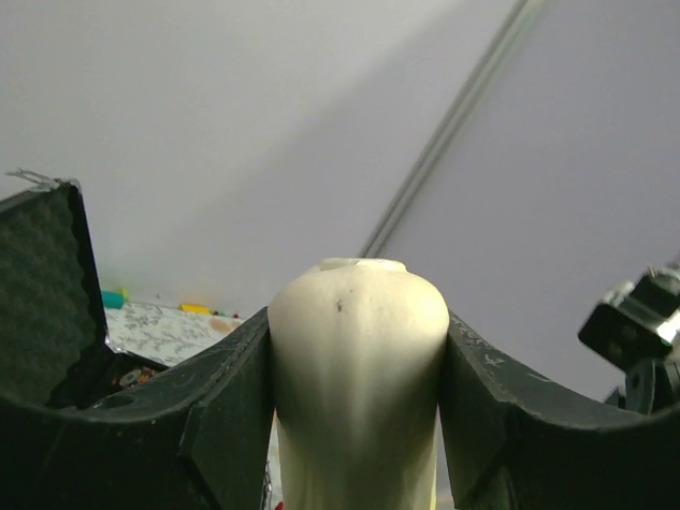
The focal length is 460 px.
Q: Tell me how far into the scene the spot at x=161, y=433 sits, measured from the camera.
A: The depth is 6.2 cm.
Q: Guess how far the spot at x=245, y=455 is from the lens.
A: Around 10.5 cm.
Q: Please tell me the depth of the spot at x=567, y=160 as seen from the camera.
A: Looks like 71.1 cm.
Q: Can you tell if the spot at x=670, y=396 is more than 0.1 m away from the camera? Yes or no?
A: Yes
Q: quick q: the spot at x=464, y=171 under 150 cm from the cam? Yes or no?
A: Yes
